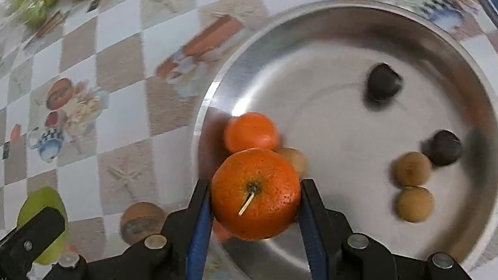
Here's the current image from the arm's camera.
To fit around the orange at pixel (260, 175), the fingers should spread 3.5 cm.
